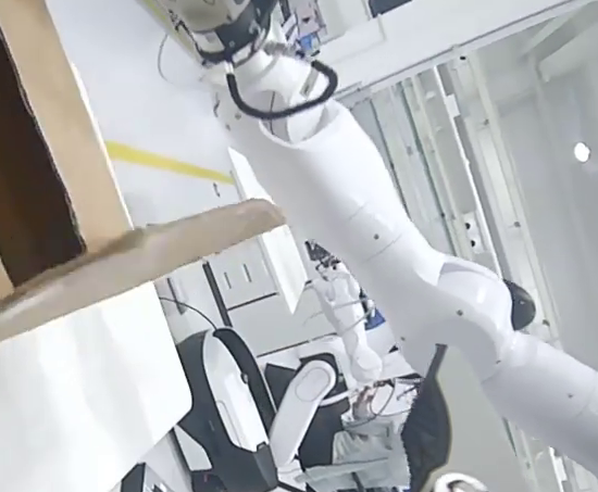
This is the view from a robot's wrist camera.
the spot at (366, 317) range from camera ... 2.121 meters
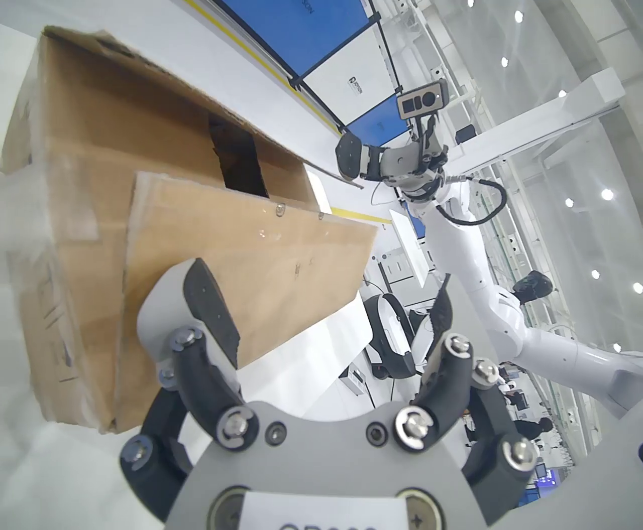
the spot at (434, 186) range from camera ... 0.347 meters
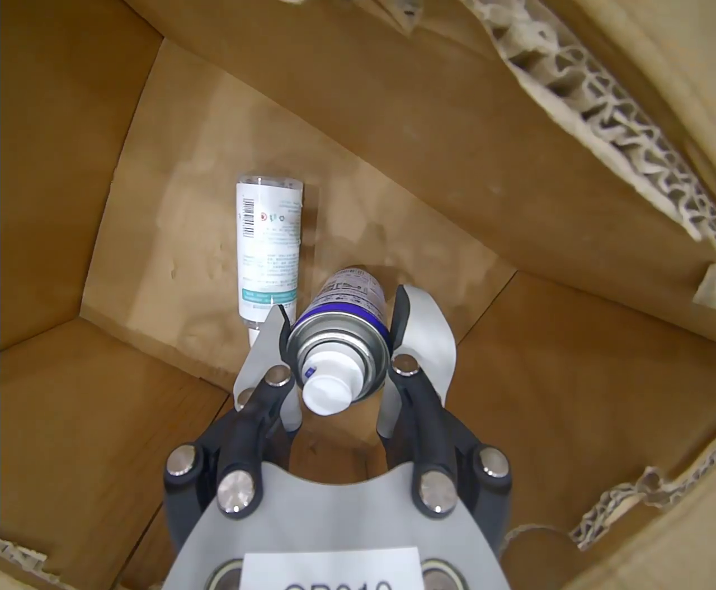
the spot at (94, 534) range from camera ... 0.118 meters
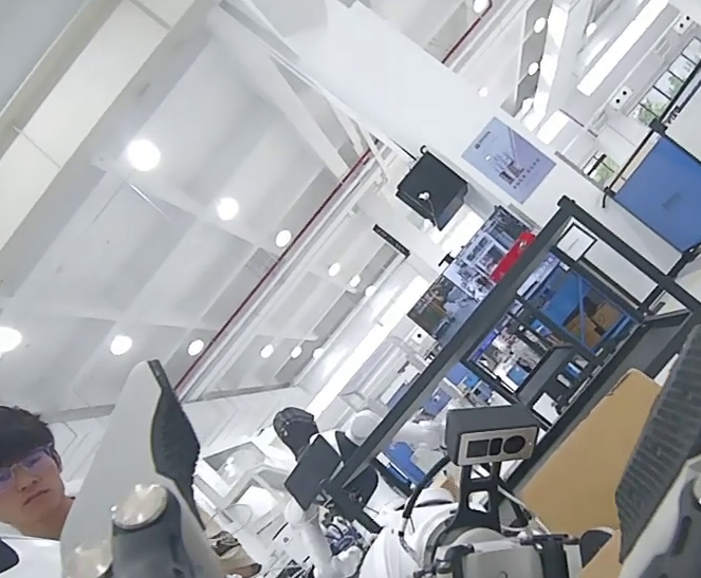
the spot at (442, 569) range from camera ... 0.340 meters
